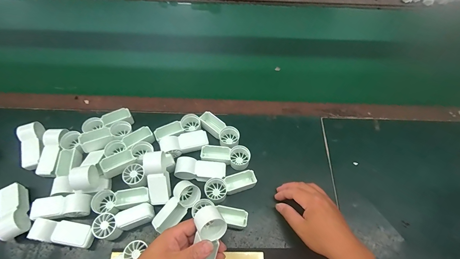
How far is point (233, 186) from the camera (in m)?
0.432
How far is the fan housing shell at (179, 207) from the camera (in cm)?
42.0
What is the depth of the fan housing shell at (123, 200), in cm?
43.0
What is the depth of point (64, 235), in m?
0.381
